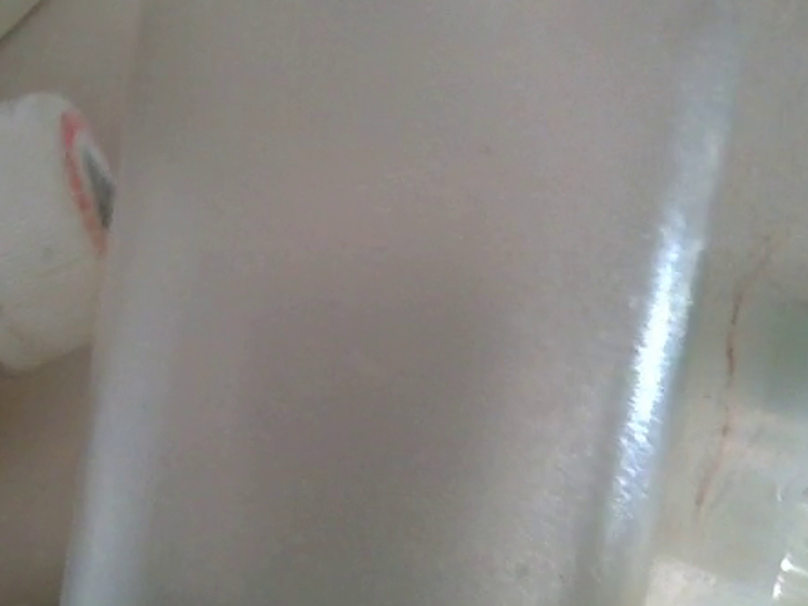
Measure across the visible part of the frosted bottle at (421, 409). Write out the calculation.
Real size: about 5.5 cm
Opposite edges: (94, 365), (662, 442)
Size in the image = sqrt((662 - 94)^2 + (442 - 365)^2) = 573 px
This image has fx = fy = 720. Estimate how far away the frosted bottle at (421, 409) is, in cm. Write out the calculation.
Depth = focal length * real size / size in the image = 720 * 5.5 / 573 = 6.9 cm
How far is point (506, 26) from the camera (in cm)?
6.6
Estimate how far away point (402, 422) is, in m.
0.066
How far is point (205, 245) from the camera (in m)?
0.067
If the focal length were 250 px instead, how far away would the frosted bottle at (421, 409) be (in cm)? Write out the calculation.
Depth = focal length * real size / size in the image = 250 * 5.5 / 573 = 2.4 cm
